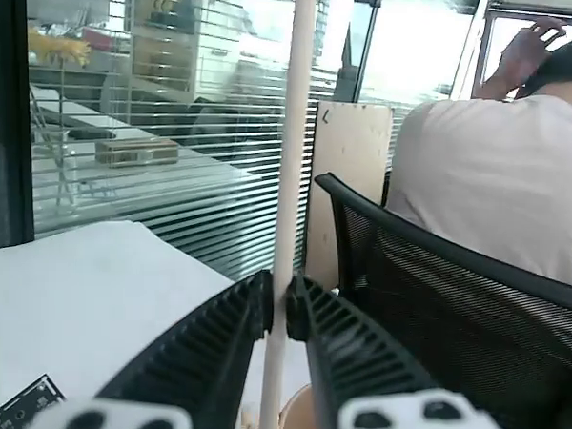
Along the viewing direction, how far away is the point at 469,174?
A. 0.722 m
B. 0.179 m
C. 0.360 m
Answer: A. 0.722 m
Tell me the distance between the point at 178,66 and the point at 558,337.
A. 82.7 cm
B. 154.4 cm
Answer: A. 82.7 cm
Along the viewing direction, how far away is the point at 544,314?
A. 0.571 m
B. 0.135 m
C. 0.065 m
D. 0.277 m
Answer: A. 0.571 m
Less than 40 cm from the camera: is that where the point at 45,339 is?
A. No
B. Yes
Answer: A. No
